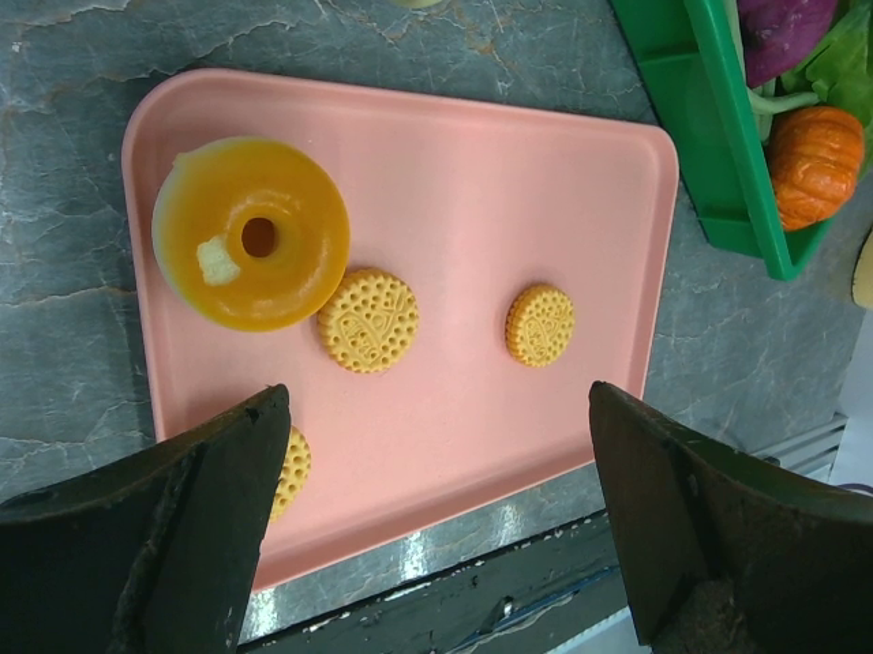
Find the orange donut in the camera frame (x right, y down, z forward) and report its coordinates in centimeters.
(-6.8, -2.7, 18.8)
